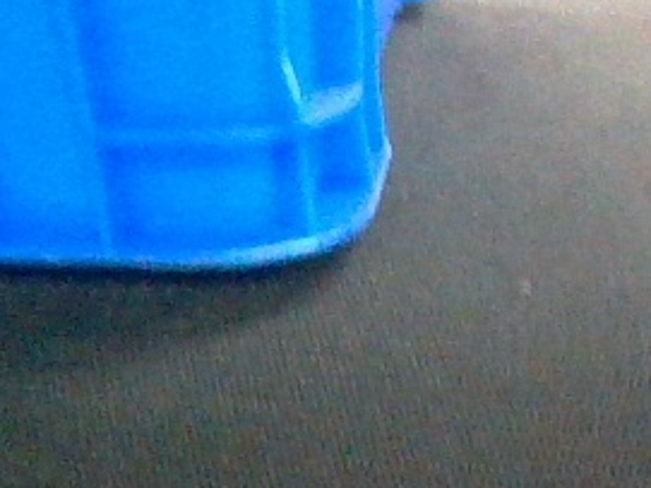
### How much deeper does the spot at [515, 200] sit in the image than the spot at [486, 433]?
About 8.1 cm

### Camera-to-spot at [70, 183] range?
About 21.5 cm

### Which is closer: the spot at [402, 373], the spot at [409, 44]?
The spot at [402, 373]

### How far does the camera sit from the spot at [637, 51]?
About 44.0 cm

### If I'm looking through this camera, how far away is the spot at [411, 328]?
About 21.0 cm

